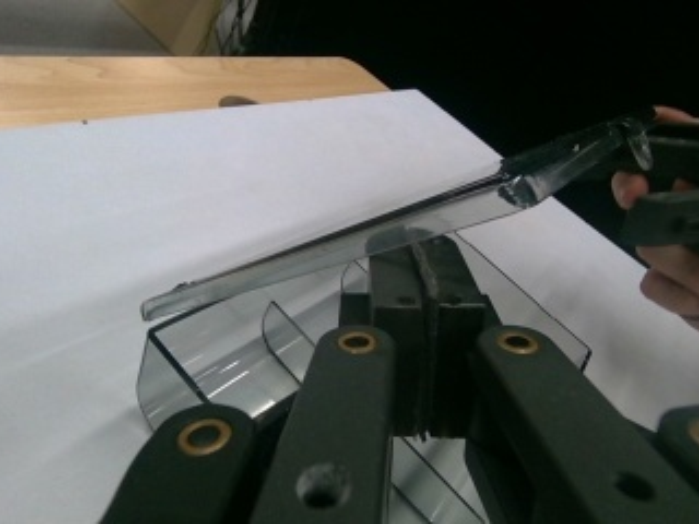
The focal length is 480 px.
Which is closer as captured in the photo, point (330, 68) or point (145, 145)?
point (145, 145)

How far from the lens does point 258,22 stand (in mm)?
1411

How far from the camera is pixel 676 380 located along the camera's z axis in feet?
1.160

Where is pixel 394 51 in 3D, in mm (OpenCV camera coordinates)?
(107, -502, 1125)

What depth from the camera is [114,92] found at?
0.341m

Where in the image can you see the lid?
(333,247)

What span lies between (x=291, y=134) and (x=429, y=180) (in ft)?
0.412

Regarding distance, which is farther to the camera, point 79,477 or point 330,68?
point 330,68

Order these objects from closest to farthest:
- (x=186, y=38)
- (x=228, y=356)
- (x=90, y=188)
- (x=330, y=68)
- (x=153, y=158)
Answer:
(x=228, y=356) → (x=90, y=188) → (x=153, y=158) → (x=330, y=68) → (x=186, y=38)

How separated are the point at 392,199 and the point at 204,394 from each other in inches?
8.62

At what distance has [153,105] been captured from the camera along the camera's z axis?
35.2 cm

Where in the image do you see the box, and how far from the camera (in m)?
(223, 361), 0.204 m

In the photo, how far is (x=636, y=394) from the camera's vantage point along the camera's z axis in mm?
322

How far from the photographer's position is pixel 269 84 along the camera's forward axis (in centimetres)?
45.8

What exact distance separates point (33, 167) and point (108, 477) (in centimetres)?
15.9

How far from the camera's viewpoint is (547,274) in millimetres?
385

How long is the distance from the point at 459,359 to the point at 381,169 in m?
0.327

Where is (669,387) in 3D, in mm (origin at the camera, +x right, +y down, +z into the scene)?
(238, 93, 345)

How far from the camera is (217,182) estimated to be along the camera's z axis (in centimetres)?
28.8
